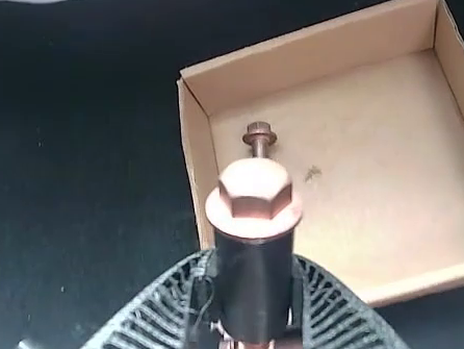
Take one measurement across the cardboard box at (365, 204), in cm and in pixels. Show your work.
True size ≈ 15.4 cm
Opposite edges: (310, 27), (396, 301)
Size in pixels = √((396 − 310)² + (301 − 27)²) = 287 px
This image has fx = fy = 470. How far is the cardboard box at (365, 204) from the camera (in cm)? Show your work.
Depth = focal length × true size / size in pixels = 470 × 15.4 / 287 = 25.2 cm
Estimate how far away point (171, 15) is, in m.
0.348
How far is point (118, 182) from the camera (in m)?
0.311
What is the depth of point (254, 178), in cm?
10.9
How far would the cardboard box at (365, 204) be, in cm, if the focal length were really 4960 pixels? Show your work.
Depth = focal length × true size / size in pixels = 4960 × 15.4 / 287 = 266.1 cm
